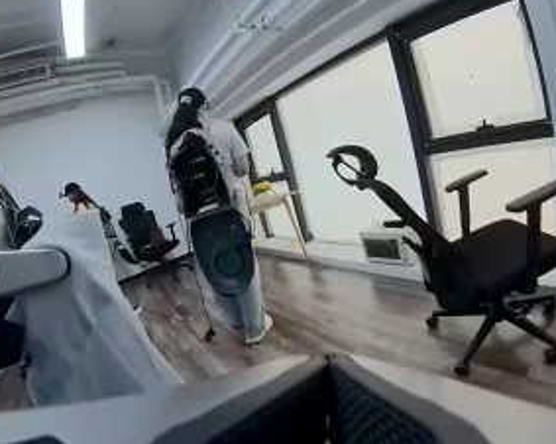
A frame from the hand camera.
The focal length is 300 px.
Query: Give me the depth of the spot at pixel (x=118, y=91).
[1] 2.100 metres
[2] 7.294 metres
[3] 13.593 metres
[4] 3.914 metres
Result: [4]
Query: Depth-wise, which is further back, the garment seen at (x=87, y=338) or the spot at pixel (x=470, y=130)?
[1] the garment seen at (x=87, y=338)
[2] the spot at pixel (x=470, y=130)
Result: [2]
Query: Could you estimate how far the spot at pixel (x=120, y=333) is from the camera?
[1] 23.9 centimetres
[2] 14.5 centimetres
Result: [1]
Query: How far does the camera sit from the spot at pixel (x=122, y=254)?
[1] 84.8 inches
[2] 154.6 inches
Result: [2]
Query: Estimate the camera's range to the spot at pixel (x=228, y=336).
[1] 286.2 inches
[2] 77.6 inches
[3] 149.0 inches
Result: [2]
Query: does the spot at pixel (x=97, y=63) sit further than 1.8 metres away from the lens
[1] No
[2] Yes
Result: [2]
